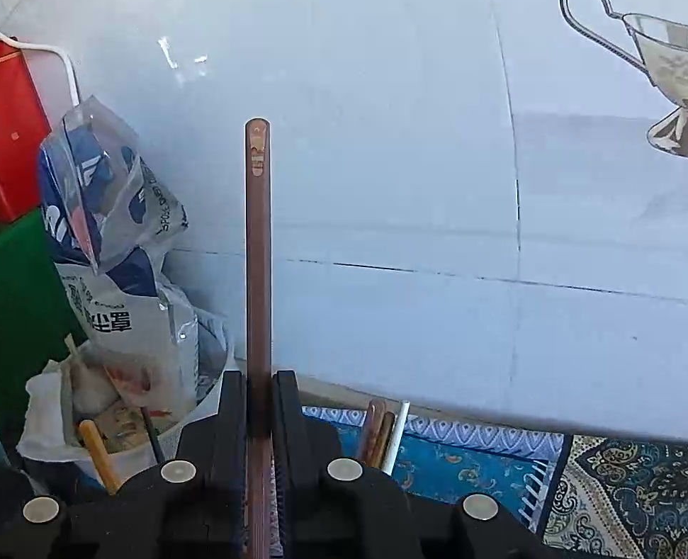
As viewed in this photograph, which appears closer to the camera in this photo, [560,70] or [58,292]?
[560,70]

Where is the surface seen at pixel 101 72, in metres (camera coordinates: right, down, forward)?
(-0.186, -0.169, 0.283)

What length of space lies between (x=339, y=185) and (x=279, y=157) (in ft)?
0.142

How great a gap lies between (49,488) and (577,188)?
0.426m

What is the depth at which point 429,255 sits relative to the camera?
0.839 ft

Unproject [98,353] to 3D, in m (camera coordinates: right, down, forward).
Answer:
(-0.182, 0.057, 0.288)

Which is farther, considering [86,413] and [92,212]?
[86,413]

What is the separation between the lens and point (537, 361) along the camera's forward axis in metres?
0.258

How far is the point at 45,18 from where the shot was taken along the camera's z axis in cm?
27.1

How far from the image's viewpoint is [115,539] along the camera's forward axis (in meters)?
0.052

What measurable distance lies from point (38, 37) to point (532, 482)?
57.0 centimetres

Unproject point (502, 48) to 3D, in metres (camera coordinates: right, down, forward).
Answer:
(0.077, -0.102, 0.171)

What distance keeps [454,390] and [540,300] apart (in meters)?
0.104

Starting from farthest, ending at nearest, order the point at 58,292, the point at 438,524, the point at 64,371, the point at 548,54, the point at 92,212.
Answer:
the point at 58,292 > the point at 64,371 > the point at 92,212 > the point at 548,54 > the point at 438,524

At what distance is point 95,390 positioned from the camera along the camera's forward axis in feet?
1.130

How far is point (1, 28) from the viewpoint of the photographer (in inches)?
11.84

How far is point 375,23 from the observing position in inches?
7.44

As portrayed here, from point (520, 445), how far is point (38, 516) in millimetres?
291

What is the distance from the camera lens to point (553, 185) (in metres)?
0.196

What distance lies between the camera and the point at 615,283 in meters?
0.205

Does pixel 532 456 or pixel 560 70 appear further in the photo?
pixel 532 456

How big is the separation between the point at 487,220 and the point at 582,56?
10.1 centimetres

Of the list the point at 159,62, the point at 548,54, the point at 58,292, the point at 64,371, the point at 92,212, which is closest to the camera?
the point at 548,54
